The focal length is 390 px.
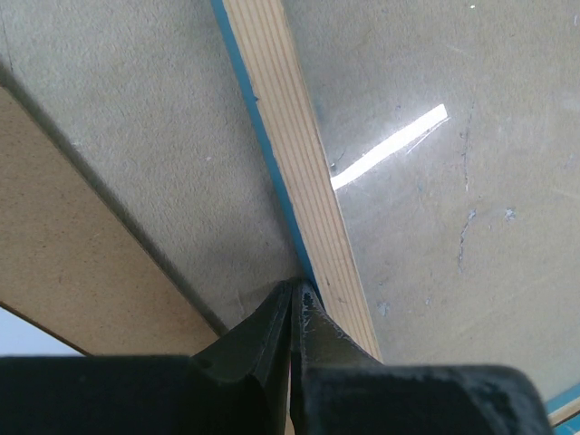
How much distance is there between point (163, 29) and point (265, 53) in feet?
0.10

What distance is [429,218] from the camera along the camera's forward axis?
6.22 inches

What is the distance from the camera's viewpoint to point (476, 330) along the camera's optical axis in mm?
189

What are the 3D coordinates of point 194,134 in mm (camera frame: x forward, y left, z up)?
(123, 29, 26)

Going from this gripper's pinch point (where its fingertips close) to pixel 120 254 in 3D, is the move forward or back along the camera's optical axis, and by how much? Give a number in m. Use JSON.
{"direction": "back", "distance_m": 0.021}

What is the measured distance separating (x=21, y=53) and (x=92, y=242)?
55mm

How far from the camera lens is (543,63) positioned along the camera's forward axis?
14.8cm

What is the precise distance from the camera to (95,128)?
0.12 m

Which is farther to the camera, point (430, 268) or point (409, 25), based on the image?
point (430, 268)

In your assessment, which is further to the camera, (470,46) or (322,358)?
(470,46)

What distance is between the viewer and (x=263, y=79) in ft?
0.36

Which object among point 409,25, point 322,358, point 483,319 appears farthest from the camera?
point 483,319

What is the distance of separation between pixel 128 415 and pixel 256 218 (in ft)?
0.35

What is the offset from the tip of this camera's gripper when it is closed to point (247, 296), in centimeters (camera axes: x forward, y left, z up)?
(-0.1, 1.8, -0.3)

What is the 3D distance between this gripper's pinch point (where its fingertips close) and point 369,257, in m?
0.03

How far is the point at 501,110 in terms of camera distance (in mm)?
150

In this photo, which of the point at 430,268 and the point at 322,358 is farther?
the point at 430,268

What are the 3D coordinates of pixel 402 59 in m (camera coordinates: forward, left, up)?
(0.132, -0.039, 0.055)

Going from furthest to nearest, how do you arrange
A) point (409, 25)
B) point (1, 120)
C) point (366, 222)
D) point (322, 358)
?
point (366, 222) > point (409, 25) > point (1, 120) > point (322, 358)

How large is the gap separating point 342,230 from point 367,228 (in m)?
0.02

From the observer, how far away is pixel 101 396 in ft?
0.10

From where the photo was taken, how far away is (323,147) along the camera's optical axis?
0.444 feet

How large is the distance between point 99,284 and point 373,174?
10.1cm

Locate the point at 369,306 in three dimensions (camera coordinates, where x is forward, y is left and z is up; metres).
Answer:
(0.165, -0.034, -0.038)

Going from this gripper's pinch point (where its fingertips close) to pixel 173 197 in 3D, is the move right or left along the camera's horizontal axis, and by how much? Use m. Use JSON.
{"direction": "left", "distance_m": 0.039}

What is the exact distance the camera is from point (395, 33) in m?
0.13
